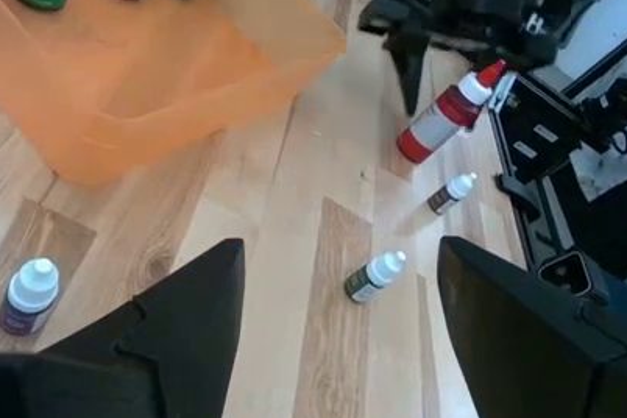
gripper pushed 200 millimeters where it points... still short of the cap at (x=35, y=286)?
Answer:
Nope
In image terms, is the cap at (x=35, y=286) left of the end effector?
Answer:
Yep
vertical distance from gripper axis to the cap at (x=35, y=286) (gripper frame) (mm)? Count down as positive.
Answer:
53
